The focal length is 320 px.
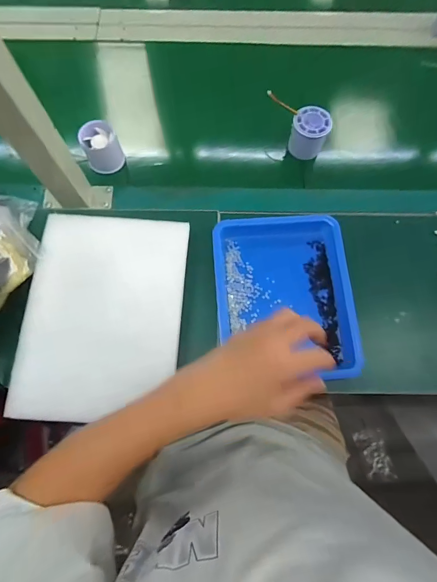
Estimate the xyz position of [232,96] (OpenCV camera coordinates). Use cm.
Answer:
(3.0, -41.3, 67.2)

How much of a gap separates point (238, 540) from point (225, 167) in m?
0.499

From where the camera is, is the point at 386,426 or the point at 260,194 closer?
the point at 260,194

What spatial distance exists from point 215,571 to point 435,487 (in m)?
1.195

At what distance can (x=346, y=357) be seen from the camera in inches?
15.83

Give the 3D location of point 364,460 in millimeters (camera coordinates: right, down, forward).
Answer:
(476, 555, 1033)

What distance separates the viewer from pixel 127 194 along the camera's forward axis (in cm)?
54.0

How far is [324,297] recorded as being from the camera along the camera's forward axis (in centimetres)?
42.8

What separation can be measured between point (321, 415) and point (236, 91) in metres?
0.677

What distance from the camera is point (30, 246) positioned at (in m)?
0.408

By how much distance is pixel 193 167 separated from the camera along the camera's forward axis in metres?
0.544

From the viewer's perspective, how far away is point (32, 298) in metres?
0.391

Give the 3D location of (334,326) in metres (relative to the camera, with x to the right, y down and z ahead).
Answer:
(0.153, 0.047, 0.418)

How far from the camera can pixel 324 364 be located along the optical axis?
0.286m

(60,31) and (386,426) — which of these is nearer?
(60,31)

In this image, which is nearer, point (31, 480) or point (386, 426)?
point (31, 480)

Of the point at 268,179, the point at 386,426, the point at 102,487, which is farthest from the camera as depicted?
the point at 386,426

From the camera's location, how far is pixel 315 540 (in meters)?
0.237

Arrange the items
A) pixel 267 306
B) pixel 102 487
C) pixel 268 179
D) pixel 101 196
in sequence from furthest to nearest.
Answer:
pixel 268 179, pixel 101 196, pixel 267 306, pixel 102 487

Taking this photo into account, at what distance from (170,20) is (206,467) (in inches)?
30.99

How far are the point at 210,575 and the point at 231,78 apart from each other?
0.768 m

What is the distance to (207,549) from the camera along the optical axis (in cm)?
23.1

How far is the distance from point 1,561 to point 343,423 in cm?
112.0
